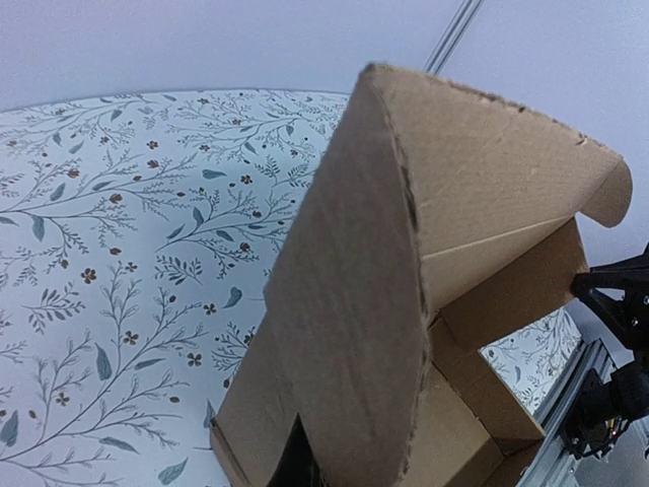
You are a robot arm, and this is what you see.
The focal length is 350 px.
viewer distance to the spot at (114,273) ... 301mm
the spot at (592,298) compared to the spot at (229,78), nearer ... the spot at (592,298)
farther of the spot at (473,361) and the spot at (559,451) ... the spot at (559,451)
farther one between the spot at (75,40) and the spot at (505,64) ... the spot at (505,64)
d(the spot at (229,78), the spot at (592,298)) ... 610mm
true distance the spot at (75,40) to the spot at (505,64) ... 809mm
